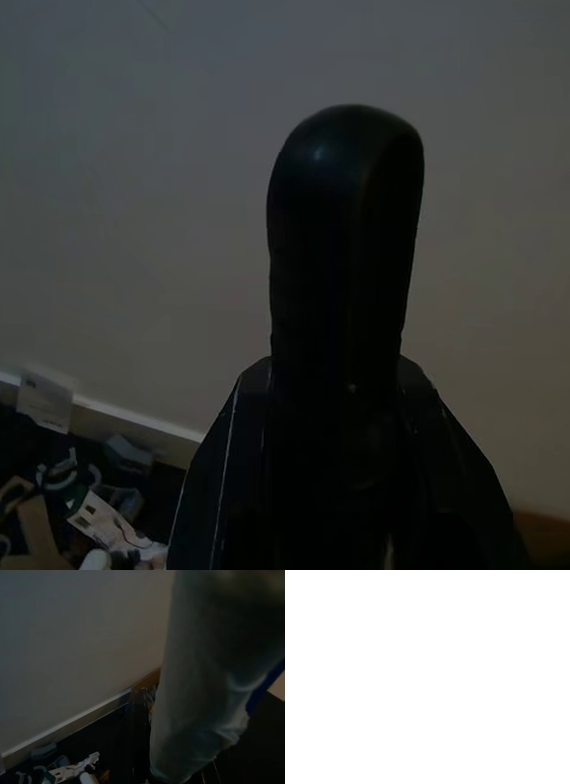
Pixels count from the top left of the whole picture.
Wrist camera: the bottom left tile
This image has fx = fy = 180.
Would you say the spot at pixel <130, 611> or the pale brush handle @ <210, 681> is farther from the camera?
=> the spot at pixel <130, 611>
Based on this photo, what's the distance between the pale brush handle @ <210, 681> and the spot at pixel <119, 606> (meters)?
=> about 0.461 meters
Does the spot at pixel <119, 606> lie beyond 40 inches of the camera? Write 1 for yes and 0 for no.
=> 0
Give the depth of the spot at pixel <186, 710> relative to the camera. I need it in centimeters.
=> about 7.1 centimeters
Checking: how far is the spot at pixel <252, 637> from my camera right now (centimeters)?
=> about 10.9 centimeters
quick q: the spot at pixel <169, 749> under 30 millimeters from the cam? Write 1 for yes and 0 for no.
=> 0
